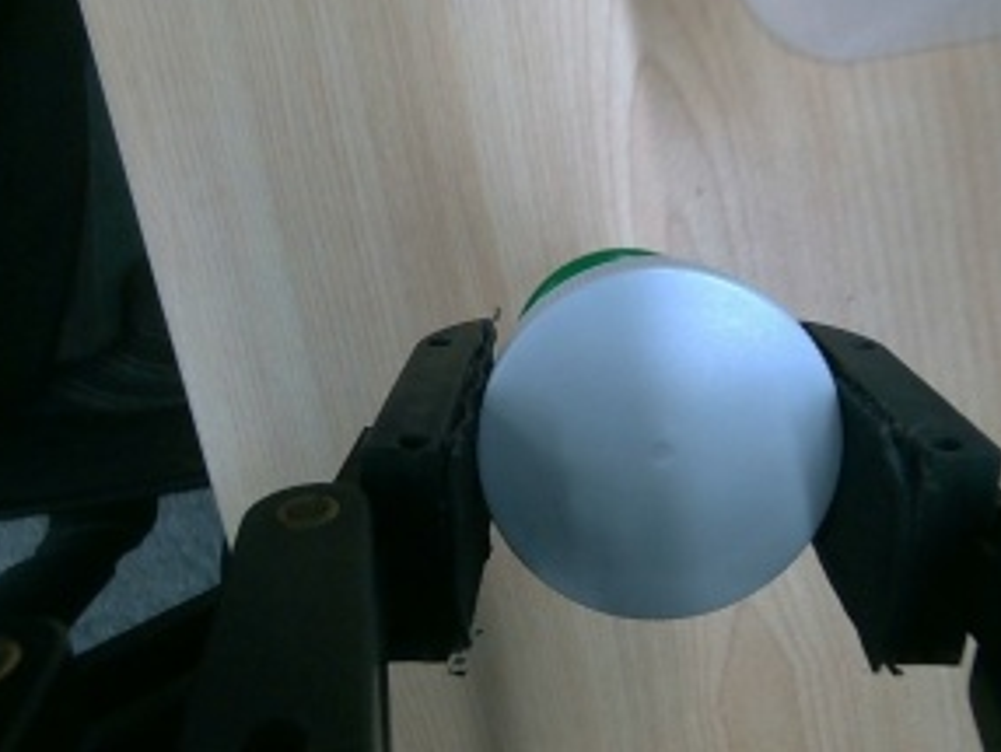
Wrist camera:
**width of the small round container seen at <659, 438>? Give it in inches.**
~1.6 in

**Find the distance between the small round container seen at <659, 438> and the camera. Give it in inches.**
~3.2 in

